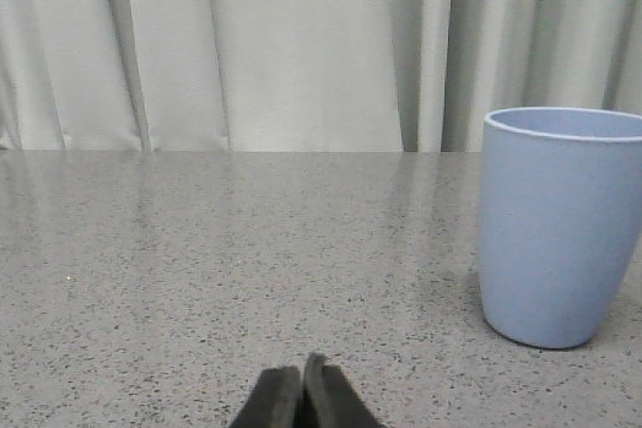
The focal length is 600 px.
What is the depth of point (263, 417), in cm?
9.7
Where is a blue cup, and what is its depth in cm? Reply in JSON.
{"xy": [570, 174], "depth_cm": 24.8}
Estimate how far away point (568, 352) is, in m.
0.293
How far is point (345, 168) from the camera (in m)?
0.608
